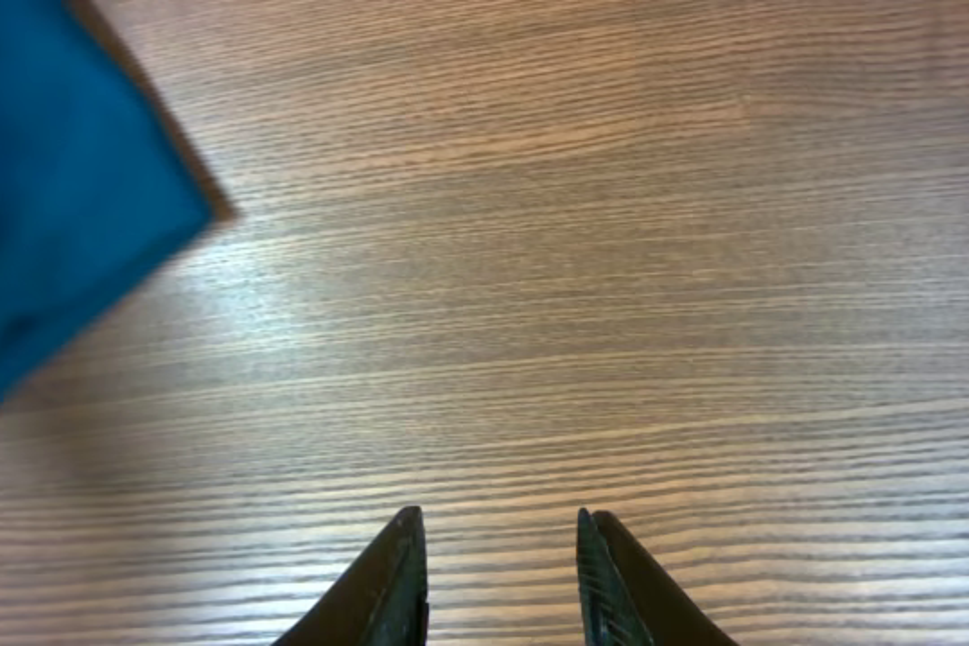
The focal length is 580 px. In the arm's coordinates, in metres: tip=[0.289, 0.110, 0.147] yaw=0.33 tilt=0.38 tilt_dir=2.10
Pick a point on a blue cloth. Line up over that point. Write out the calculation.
Blue cloth: pixel (76, 203)
Going straight down, the gripper lands at: (546, 383)
Offset right in the picture ≈ -0.219 m
Offset up in the picture ≈ 0.079 m
Picture right, in the arm's axes = (cos(yaw), sin(yaw)) = (cos(0.33), sin(0.33)) = (0.946, 0.324)
Picture up, in the arm's axes = (-sin(yaw), cos(yaw)) = (-0.324, 0.946)
Move = offset right × picture right + offset up × picture up = -0.219 × (0.946, 0.324) + 0.079 × (-0.324, 0.946) = (-0.233, 0.004) m
Target = tip + move = (0.289, 0.110) + (-0.233, 0.004) = (0.056, 0.114) m
Distance to move = √((-0.233)² + 0.004²) = 0.233 m
Lined up to begin with (within 0.02 m)? 0.233 ≥ 0.02, so no
